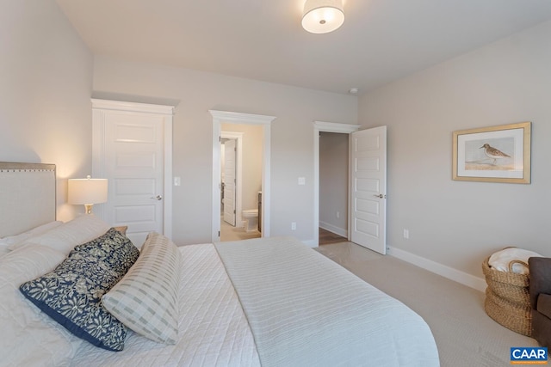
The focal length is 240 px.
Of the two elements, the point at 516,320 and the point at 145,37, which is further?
the point at 145,37

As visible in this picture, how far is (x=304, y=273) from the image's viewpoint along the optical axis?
4.93 feet

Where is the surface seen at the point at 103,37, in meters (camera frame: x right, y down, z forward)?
(-1.81, -1.54, 2.51)

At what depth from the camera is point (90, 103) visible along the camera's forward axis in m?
2.79

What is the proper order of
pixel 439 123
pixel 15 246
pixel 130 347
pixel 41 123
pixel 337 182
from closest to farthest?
1. pixel 130 347
2. pixel 15 246
3. pixel 41 123
4. pixel 439 123
5. pixel 337 182

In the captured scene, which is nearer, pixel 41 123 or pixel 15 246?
pixel 15 246

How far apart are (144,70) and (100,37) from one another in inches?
23.6

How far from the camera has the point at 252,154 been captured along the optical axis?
213 inches

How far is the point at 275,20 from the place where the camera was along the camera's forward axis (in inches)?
86.5

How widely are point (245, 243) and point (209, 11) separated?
6.80ft

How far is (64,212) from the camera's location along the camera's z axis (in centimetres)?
218

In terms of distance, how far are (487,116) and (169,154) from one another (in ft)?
12.4

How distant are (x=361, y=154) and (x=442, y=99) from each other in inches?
54.7

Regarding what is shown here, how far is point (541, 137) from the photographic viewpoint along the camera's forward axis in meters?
2.24

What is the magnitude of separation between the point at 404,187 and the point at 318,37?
2.41 m

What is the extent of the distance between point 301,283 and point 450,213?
2.59 meters

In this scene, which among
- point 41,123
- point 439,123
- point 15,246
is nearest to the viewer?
point 15,246

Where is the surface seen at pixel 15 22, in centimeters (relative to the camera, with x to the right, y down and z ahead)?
(-161, -100, 147)

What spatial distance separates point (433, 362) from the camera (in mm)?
1117

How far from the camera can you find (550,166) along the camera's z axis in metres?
2.18

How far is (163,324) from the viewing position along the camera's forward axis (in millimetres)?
928

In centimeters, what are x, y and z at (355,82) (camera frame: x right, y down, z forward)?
(125, -156, 368)
